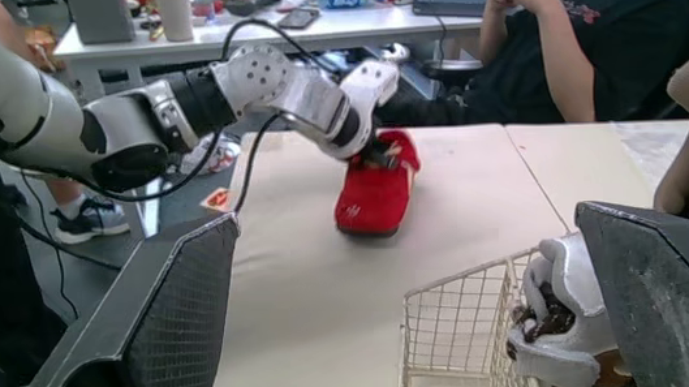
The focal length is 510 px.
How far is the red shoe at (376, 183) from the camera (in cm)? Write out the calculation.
Physical size ≈ 7.3 cm
Edge pixels: (347, 174), (410, 194)
Apparent size = √((410 - 347)² + (194 - 174)²) = 66 px
Depth = focal length · physical size / apparent size = 510 · 7.3 / 66 = 56.4 cm
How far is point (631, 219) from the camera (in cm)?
8.3
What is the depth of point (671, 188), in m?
0.243
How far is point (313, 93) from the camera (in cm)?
47.9
